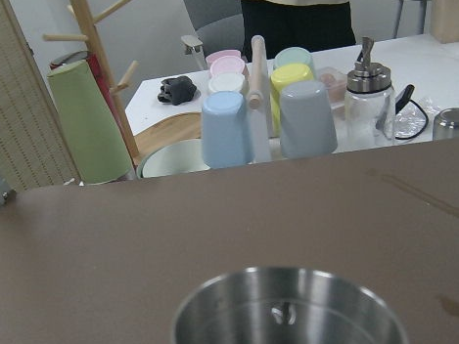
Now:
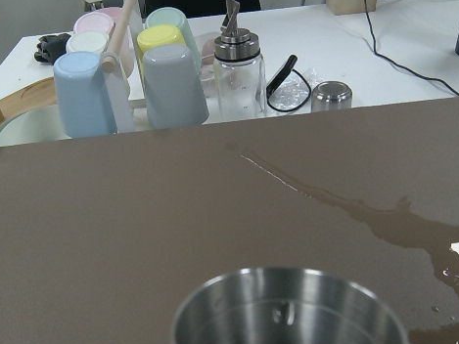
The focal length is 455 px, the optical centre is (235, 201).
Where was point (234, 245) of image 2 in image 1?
[392, 263]
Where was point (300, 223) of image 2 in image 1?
[456, 243]
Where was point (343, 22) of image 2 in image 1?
[451, 50]
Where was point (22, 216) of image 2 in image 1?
[189, 236]
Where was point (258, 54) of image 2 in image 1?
[390, 86]
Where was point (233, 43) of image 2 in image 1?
[366, 76]
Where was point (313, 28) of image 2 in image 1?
[421, 58]
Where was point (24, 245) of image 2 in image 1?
[196, 261]
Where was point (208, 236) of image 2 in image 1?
[365, 255]
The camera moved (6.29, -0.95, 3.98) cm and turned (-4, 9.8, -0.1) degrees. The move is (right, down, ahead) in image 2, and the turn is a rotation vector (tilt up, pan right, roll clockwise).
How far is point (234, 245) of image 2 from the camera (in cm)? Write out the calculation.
In image 1: (392, 263)
Lens distortion: small
With the camera's turn undone = (392, 263) rotated by (4, -9.8, 0.1) degrees = (308, 229)
Disparity in x = 308 - 234 = 74 px
Pixels from centre = 308 - 235 = 73 px
Depth = (focal length * move right - pixels from centre * move ahead) / disparity = (455 * 6.29 - 73 * 3.98) / 74 = (2861.95 - 290.54) / 74 = 2571.41 / 74 = 34.7 cm
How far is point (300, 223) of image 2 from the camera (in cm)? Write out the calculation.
In image 1: (456, 243)
Lens distortion: small
With the camera's turn undone = (456, 243) rotated by (4, -9.8, 0.1) degrees = (366, 210)
Disparity in x = 366 - 300 = 66 px
Pixels from centre = 366 - 235 = 131 px
Depth = (focal length * move right - pixels from centre * move ahead) / disparity = (455 * 6.29 - 131 * 3.98) / 66 = (2861.95 - 521.38) / 66 = 2340.57 / 66 = 35.5 cm
